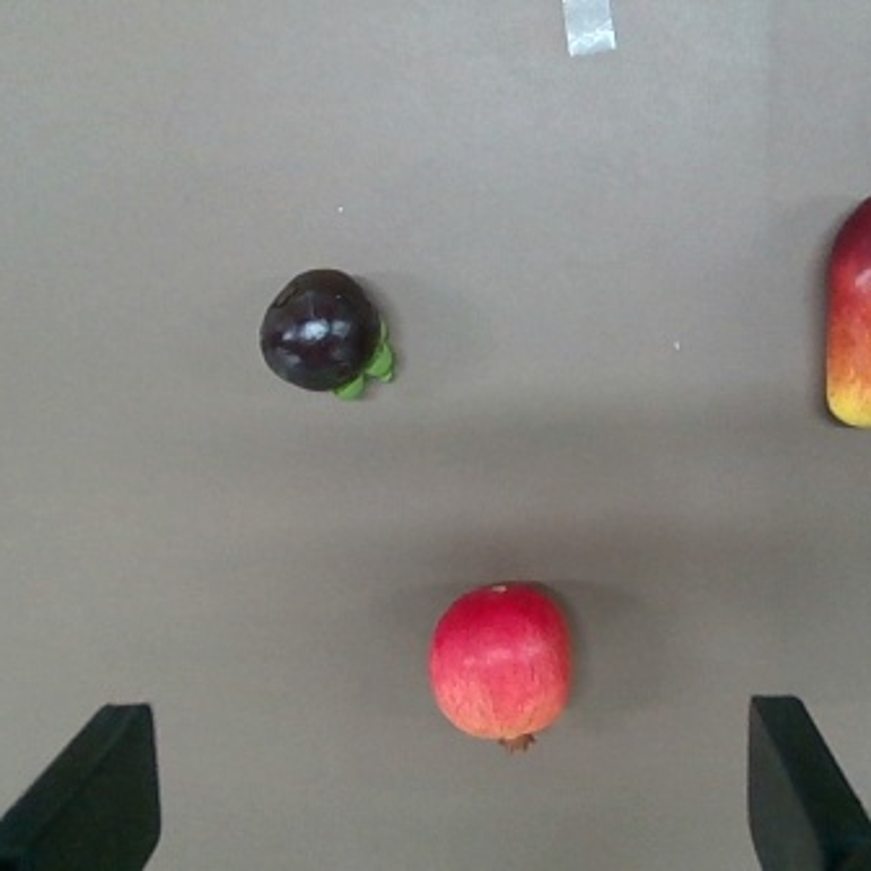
How far in front of the end effector tip, along its axis, is the pomegranate located at [501, 662]? No need to be exact. Say it as you would aloud. Answer: Three hundred twenty-seven millimetres.
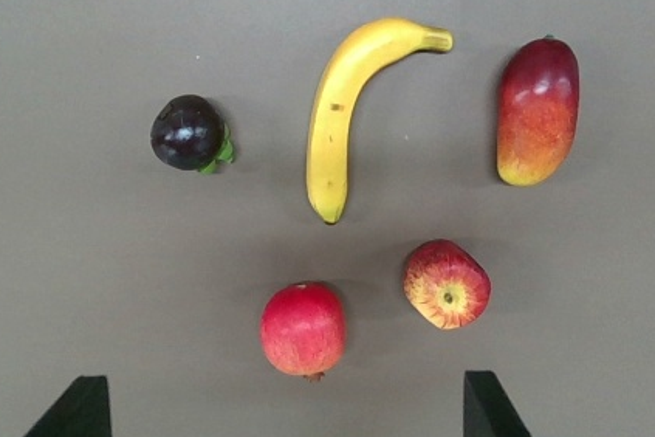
How far in front of the end effector tip, along its axis, is the banana located at [346, 115]? No need to be exact. Say it as you would aloud. Answer: Three hundred thirty-seven millimetres.
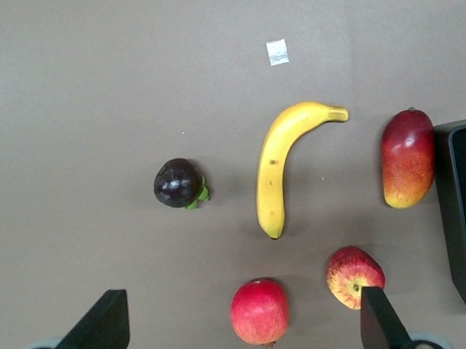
How far in front of the end effector tip, along its axis, is the banana located at [279, 163]? No need to be exact. Say it as you would aloud. Answer: Three hundred twenty-seven millimetres.
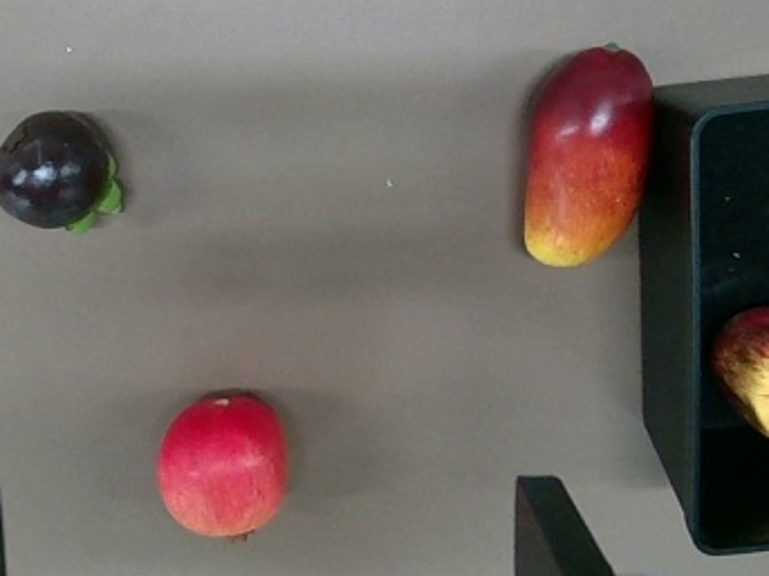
How far in front of the end effector tip, along its axis, is the pomegranate located at [225, 462]? No need to be exact. Say it as you would aloud. Answer: Three hundred four millimetres.
